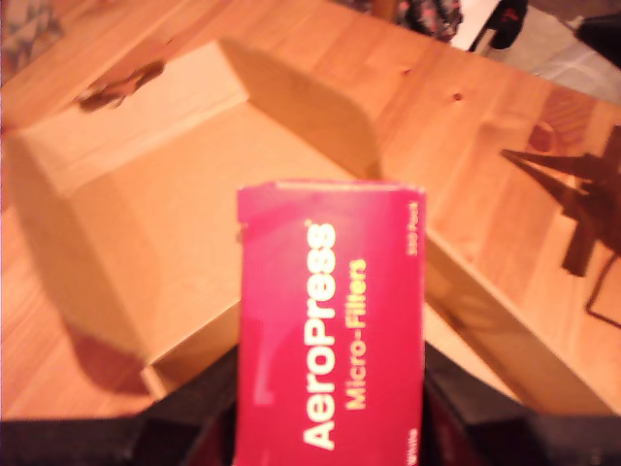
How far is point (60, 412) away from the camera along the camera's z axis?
29.6 cm

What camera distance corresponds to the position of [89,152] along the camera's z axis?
38.5 cm

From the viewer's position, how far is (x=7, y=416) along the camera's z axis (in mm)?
294

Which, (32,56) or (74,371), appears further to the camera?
(32,56)

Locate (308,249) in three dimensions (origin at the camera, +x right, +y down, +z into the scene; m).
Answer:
(-0.001, 0.003, 0.088)

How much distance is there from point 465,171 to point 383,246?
0.34 metres

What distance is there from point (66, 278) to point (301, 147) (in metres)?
0.22

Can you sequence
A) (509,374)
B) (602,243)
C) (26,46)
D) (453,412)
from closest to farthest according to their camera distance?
(453,412)
(509,374)
(602,243)
(26,46)

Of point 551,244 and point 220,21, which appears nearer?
point 551,244

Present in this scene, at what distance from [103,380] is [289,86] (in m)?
0.26

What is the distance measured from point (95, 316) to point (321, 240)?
0.24 m

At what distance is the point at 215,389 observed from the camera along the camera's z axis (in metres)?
0.09

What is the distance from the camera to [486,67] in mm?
470

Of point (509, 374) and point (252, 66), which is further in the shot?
point (252, 66)

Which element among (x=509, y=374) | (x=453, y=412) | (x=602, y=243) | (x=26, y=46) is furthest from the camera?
(x=26, y=46)

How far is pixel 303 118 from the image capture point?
38.0 cm

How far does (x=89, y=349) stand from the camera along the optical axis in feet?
1.04

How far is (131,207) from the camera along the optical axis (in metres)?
0.37

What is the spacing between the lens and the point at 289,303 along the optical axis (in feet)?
0.29

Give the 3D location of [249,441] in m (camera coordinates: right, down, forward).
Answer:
(-0.012, 0.039, 0.084)

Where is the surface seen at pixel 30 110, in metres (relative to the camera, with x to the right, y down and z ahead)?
(-0.281, -0.126, 0.437)

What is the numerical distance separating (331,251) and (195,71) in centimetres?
37.2
